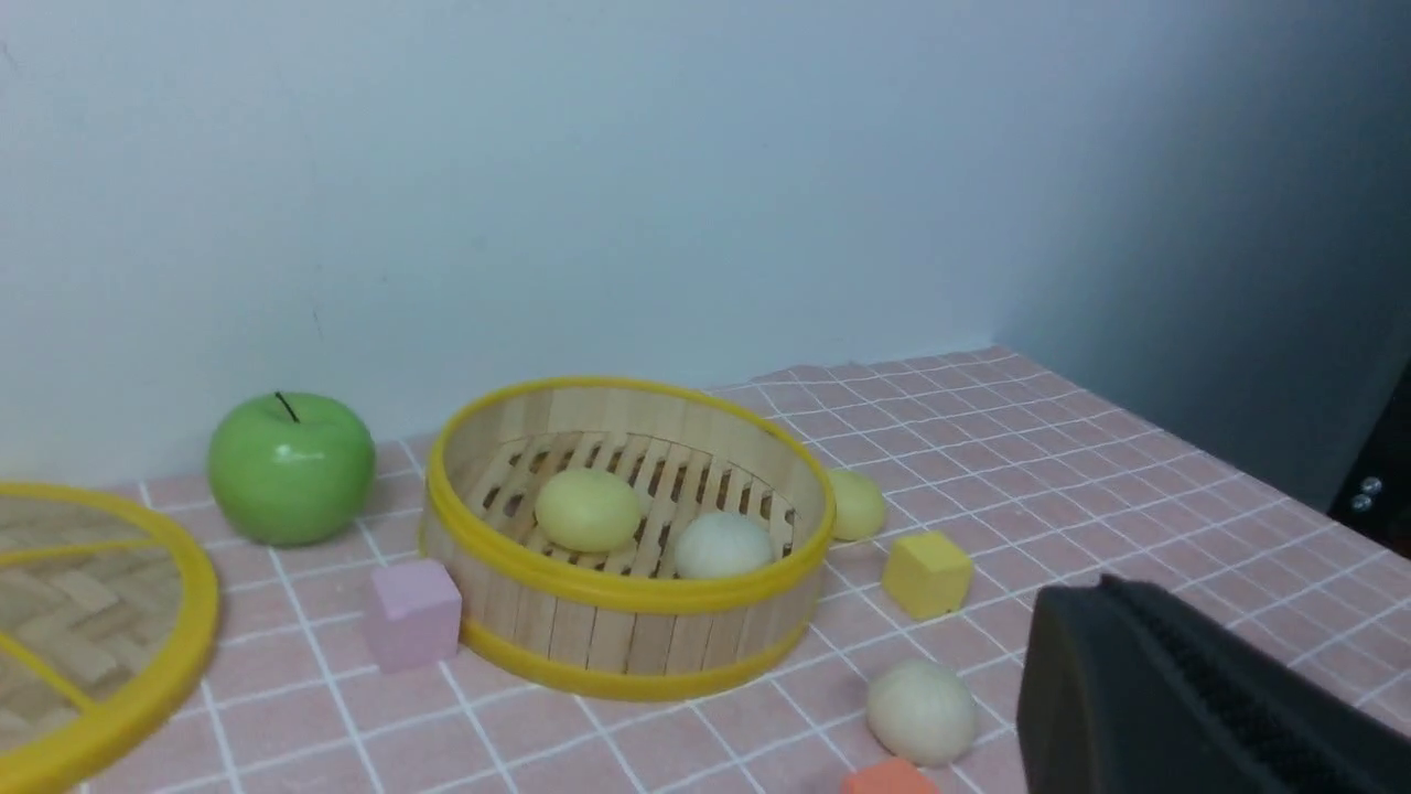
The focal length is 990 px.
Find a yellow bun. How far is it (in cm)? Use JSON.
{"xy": [585, 505], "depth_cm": 50.3}
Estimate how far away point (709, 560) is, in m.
0.485
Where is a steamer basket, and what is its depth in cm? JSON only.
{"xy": [610, 630], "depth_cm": 44.5}
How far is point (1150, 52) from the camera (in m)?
0.903
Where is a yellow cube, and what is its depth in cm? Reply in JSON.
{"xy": [928, 571], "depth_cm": 55.9}
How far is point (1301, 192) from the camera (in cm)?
122.5
